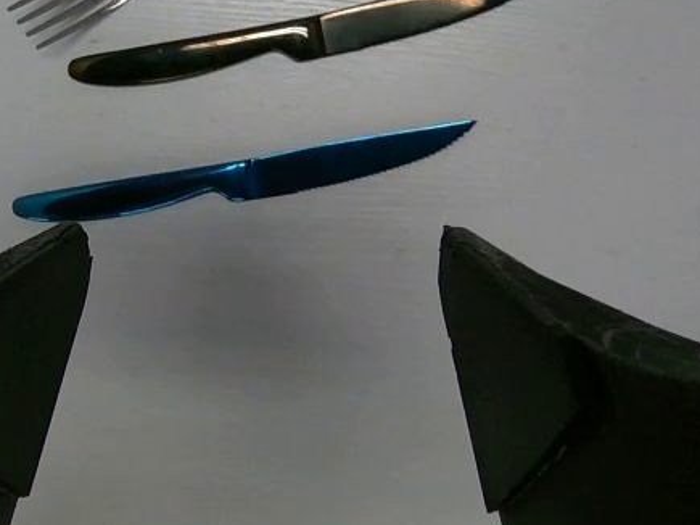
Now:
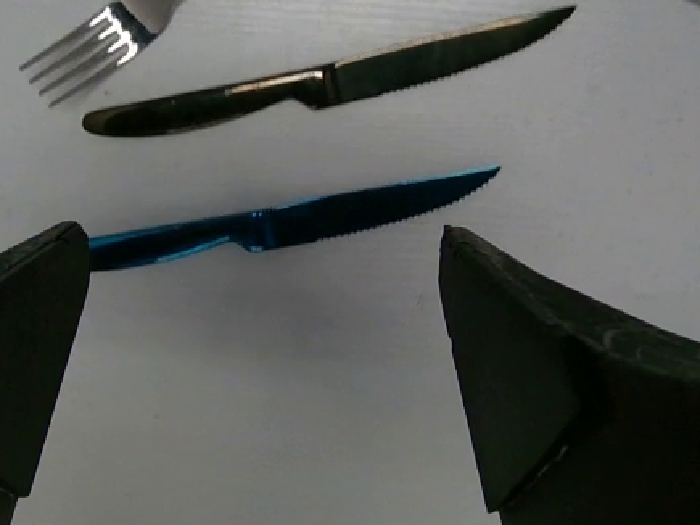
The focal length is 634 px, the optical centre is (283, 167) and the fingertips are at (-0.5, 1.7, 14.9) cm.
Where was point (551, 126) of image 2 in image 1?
[523, 82]
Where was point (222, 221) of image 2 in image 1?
[205, 171]
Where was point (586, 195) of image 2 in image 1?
[556, 150]
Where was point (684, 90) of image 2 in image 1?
[647, 50]
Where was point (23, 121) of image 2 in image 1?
[9, 66]
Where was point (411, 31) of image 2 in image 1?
out of view
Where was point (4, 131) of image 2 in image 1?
out of view
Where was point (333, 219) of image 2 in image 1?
[316, 171]
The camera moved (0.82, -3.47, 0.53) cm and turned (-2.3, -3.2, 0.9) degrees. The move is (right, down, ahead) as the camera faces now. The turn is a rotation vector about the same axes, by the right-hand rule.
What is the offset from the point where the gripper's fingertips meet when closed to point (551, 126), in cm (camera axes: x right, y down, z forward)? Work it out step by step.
Same point in image 1: (523, 82)
Lens distortion: small
Corrected for the turn = (523, 82) rotated by (2.3, 3.2, -0.9) degrees = (564, 49)
Shift in y = 49 - 126 = -77 px
Pixels from centre = 49 - 167 = -118 px
Depth = (focal length * move down - pixels from centre * move ahead) / shift = (634 * (-3.47) - (-118) * 0.53) / (-77) = (-2199.98 - (-62.54)) / (-77) = -2137.44 / (-77) = 27.8 cm
Right of the camera = (x - centre x) * depth / focal length = (551 - 283) * 27.8 / 634 = 11.8 cm
Down from the camera = (y - centre y) * depth / focal length = (126 - 167) * 27.8 / 634 = -1.8 cm
From the fingertips = (right, down, depth) - fingertips = (11.8, -1.8, 27.8) - (-0.5, 1.7, 14.9) = (12.3, -3.5, 12.9) cm
Is that point where the fingertips would close? no
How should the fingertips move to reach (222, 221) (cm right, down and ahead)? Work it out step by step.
Same point in image 1: (205, 171)
Lens distortion: small
Corrected for the turn = (205, 171) rotated by (2.3, 3.2, -0.9) degrees = (241, 147)
Shift in y = 147 - 221 = -74 px
Pixels from centre = 147 - 167 = -20 px
Depth = (focal length * move down - pixels from centre * move ahead) / shift = (634 * (-3.47) - (-20) * 0.53) / (-74) = (-2199.98 - (-10.6)) / (-74) = -2189.38 / (-74) = 29.6 cm
Right of the camera = (x - centre x) * depth / focal length = (222 - 283) * 29.6 / 634 = -2.8 cm
Down from the camera = (y - centre y) * depth / focal length = (221 - 167) * 29.6 / 634 = 2.5 cm
From the fingertips = (right, down, depth) - fingertips = (-2.8, 2.5, 29.6) - (-0.5, 1.7, 14.9) = (-2.3, 0.8, 14.7) cm
Is that point where the fingertips would close? no
